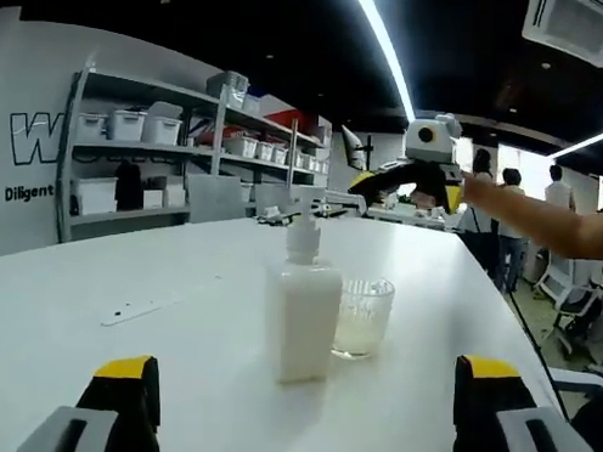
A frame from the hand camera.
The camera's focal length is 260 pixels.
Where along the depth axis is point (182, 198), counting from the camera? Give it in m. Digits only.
2.408

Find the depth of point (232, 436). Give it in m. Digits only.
0.141

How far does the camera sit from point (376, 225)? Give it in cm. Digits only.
158.1

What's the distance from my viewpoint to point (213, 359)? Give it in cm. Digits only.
23.8

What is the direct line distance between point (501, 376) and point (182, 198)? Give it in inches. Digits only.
105.9

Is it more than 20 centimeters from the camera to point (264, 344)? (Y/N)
Y

